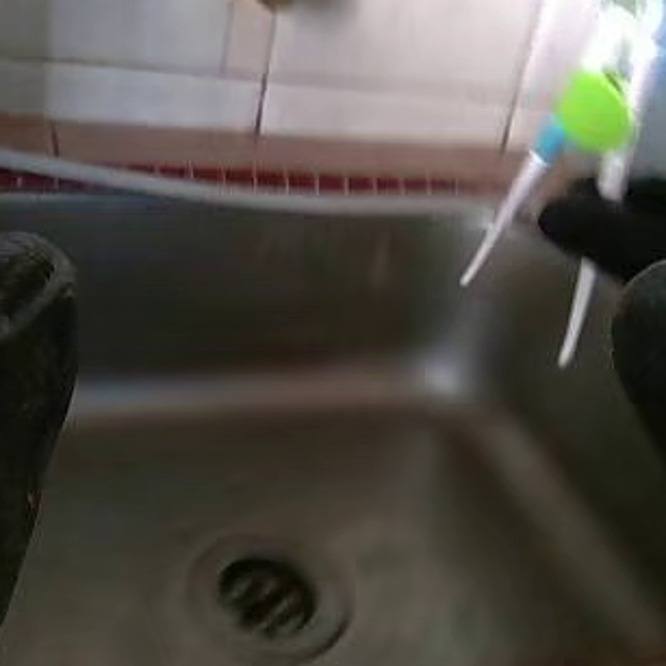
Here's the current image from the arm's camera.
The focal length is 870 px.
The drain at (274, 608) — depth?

The drain at (274, 608) sits about 0.44 meters away.

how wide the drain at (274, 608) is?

I'd say 0.08 meters.

